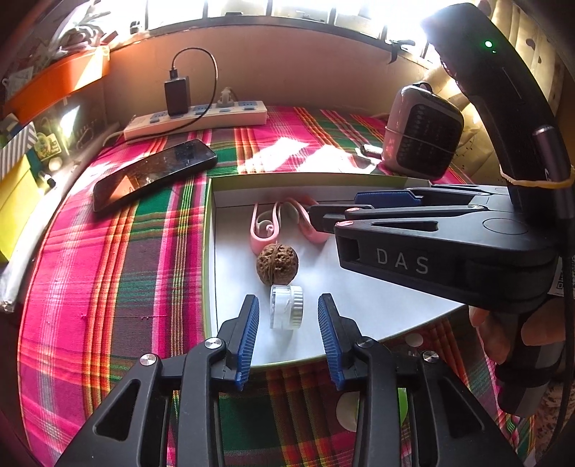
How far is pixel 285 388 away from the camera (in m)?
0.114

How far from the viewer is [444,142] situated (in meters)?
0.227

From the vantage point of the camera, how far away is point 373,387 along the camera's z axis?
0.054m

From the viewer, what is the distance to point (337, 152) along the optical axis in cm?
29.6

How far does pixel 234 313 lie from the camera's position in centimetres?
13.8

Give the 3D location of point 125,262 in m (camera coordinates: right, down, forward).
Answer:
(-0.138, 0.016, 0.151)

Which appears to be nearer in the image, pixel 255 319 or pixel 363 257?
pixel 363 257

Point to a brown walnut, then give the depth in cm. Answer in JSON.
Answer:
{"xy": [277, 264], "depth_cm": 14.0}

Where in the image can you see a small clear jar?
(286, 306)

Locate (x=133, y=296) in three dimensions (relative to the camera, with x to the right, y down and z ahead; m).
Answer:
(-0.116, 0.040, 0.135)

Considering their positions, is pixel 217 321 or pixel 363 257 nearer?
pixel 363 257

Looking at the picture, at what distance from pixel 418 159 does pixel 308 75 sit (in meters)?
0.327

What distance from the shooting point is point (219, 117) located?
30.3 cm

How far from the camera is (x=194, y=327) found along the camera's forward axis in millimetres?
130

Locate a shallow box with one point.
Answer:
(210, 252)

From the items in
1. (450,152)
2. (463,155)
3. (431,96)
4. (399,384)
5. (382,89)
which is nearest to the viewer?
(399,384)

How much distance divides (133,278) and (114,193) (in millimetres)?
116

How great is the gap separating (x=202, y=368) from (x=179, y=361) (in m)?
0.016

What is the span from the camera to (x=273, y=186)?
190 millimetres

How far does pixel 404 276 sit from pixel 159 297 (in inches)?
6.03
